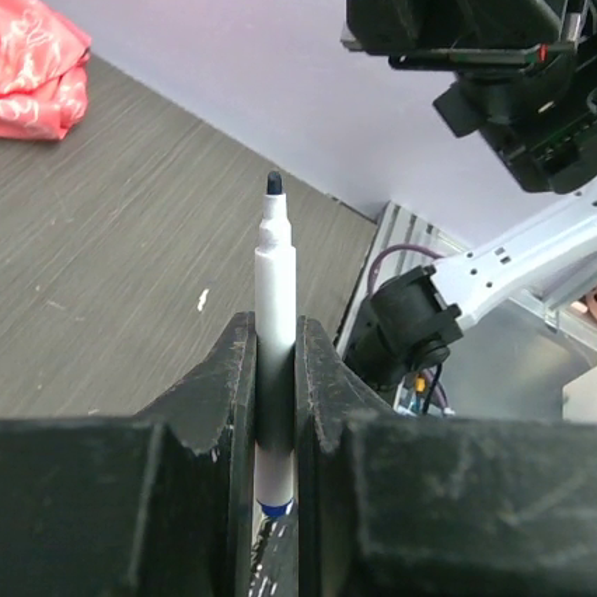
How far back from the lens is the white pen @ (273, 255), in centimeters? Somewhere near 11.7 centimeters.
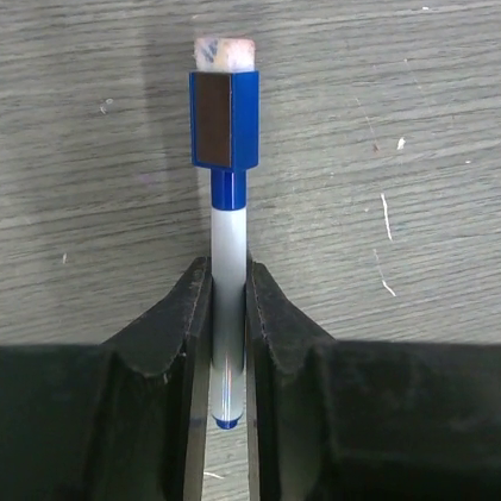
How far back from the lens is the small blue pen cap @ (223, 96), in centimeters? Somewhere near 10.2 centimeters.
